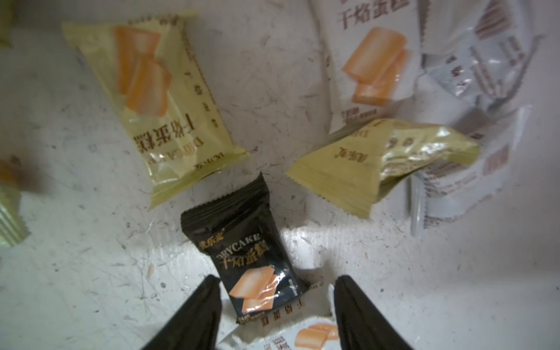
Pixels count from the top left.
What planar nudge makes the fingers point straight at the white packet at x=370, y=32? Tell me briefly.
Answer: 4.1 cm to the right and 10.2 cm up.
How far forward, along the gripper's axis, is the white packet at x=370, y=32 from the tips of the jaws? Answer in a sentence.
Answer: I'd say 4.3 cm.
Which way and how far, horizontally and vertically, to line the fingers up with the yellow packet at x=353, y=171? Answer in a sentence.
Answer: Move 3.1 cm to the right and 5.2 cm up.
